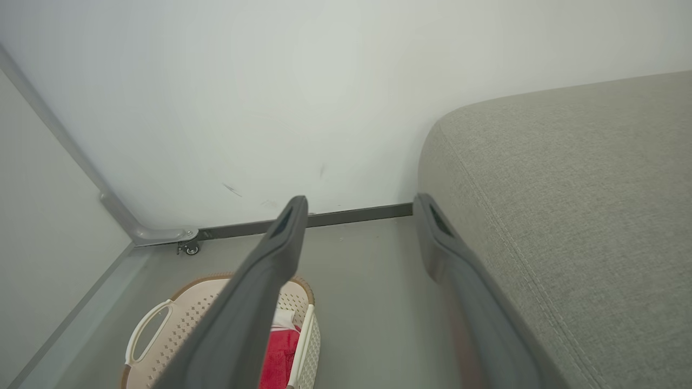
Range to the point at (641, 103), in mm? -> 331 millimeters
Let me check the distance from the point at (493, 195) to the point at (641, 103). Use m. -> 0.257 meters
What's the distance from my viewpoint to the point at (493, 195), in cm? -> 29.4 centimeters
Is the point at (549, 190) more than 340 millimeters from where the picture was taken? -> no
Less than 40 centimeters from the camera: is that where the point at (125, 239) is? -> no
